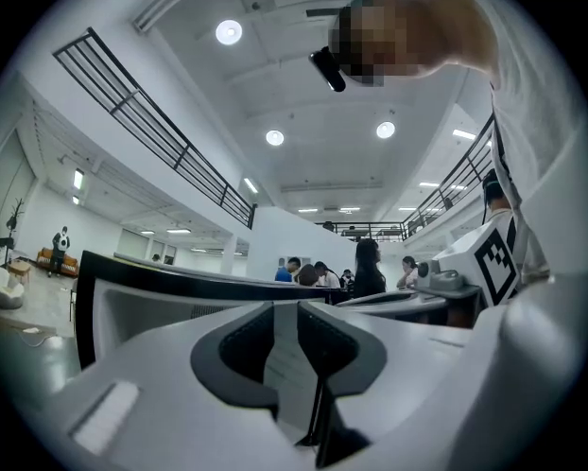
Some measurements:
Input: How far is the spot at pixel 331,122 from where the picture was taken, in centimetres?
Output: 377.3cm.
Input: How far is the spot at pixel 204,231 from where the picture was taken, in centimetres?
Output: 420.6cm.
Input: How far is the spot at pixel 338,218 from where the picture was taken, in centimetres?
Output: 869.4cm.
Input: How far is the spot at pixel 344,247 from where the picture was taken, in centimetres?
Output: 411.7cm.
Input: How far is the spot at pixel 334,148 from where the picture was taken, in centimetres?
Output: 473.3cm.
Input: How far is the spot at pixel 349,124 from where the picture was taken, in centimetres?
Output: 373.2cm.
